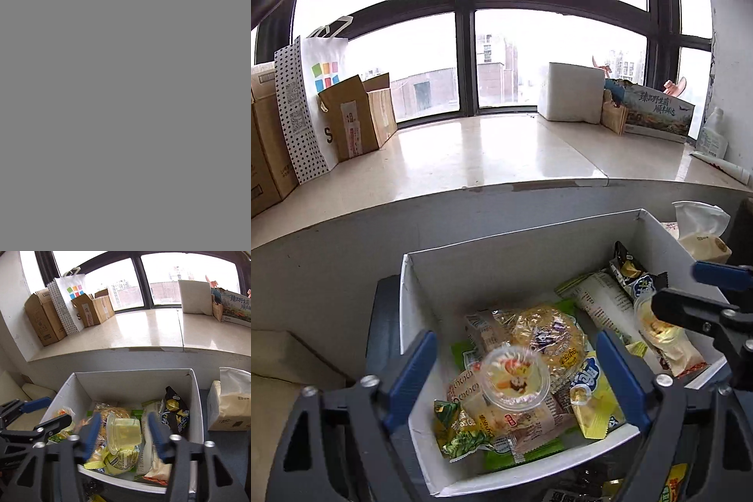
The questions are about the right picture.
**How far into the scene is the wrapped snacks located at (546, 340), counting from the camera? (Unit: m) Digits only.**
0.220

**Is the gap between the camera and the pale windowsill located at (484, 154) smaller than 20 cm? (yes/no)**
no

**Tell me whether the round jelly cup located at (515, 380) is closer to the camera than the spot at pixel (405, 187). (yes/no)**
yes

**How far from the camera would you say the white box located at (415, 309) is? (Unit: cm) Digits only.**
20.8

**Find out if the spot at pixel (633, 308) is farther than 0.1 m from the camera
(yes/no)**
yes

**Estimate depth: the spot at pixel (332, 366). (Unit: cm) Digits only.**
56.9

